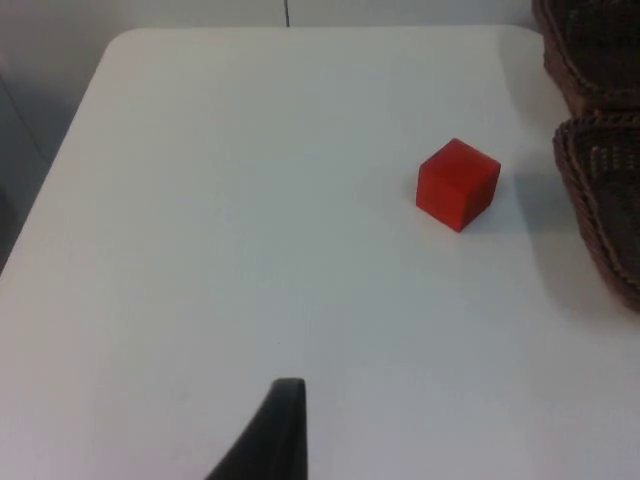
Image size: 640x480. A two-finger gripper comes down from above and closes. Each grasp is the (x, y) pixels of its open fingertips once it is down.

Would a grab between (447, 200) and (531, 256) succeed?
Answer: No

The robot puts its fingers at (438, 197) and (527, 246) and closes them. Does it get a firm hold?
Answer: No

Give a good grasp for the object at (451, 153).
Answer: [[416, 171], [497, 210]]

